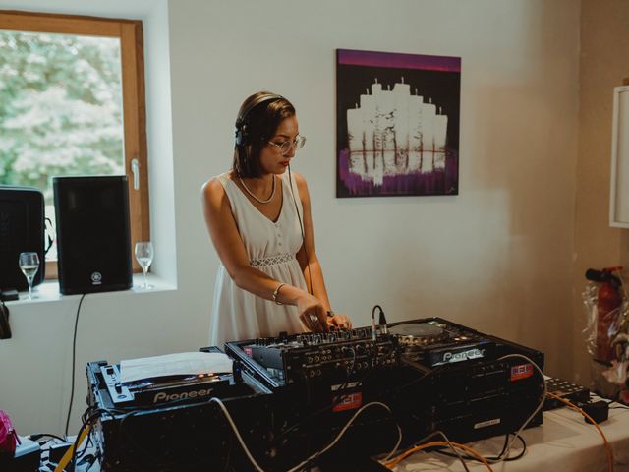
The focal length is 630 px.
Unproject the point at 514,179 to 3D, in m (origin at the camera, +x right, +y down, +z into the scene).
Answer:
(1.11, -0.31, 3.51)

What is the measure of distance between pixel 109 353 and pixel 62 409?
0.96 feet

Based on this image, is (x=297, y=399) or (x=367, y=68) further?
(x=367, y=68)

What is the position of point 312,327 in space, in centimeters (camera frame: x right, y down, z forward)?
(-1, 25, 172)

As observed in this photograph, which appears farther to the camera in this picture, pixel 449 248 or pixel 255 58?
pixel 449 248

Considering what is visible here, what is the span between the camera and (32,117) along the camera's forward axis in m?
2.93

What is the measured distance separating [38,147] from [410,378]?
2280 millimetres

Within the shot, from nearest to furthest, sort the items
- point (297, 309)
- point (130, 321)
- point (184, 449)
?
point (184, 449) < point (297, 309) < point (130, 321)

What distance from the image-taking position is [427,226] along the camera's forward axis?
3.30m

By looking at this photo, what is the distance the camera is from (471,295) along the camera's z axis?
347cm

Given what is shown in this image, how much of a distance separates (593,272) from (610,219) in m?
0.44

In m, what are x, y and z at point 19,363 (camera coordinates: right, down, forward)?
(-1.18, 0.51, 2.53)

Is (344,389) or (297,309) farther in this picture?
(297,309)

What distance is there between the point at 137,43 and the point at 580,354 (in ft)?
9.77

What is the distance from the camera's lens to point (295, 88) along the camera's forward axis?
2939 millimetres

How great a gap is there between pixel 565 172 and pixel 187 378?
3.01m

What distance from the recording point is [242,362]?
4.87 feet

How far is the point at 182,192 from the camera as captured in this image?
276 cm

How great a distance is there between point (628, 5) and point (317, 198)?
1881 millimetres

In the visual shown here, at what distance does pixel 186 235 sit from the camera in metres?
2.78

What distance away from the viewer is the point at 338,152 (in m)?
3.04

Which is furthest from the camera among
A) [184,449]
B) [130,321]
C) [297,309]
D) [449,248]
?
[449,248]

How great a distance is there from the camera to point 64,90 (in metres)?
2.98
